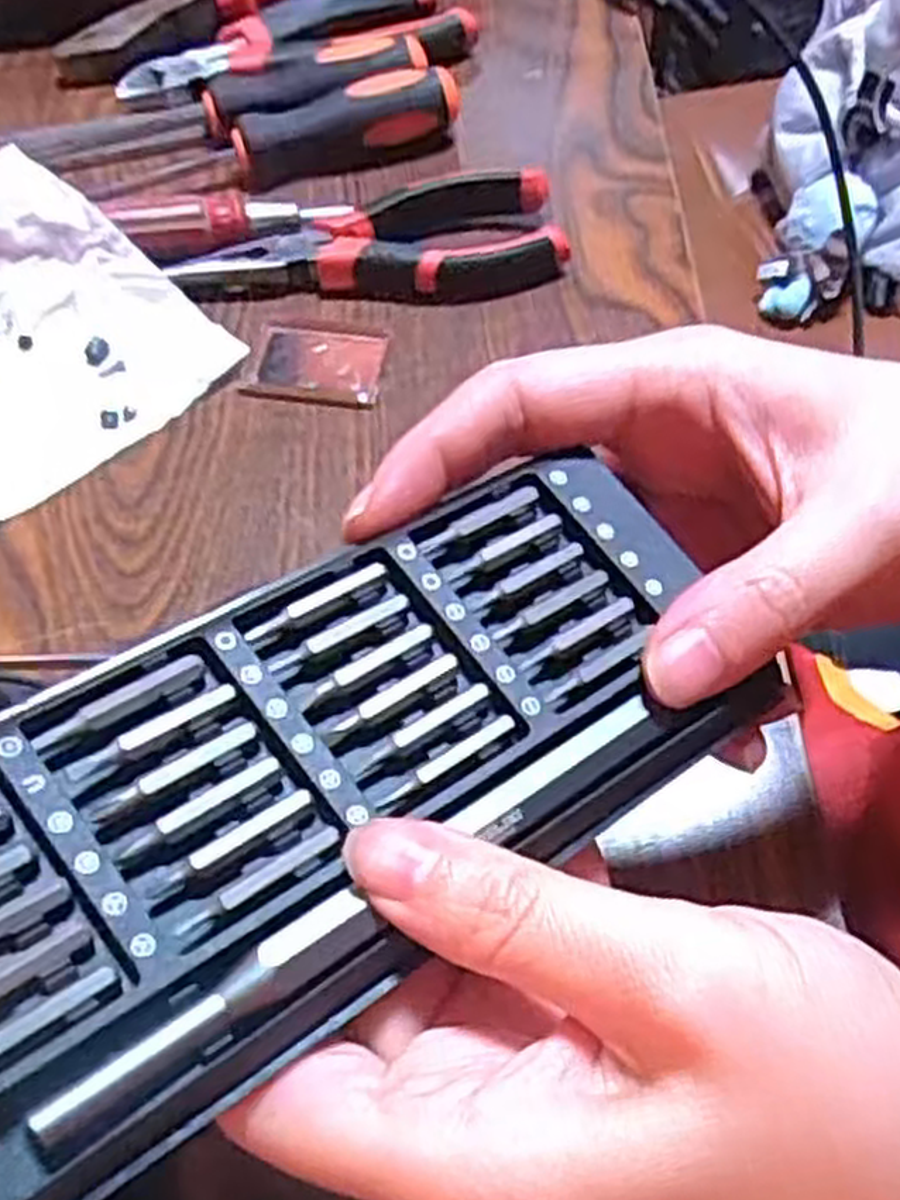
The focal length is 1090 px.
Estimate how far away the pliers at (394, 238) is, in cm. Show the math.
Edge pixels: (181, 290), (558, 228)
Physical size parallel to the image plane ≈ 15.0 cm
Apparent size = √((558 − 181)² + (290 − 228)²) = 382 px
Depth = focal length × physical size / apparent size = 1090 × 15.0 / 382 = 42.8 cm
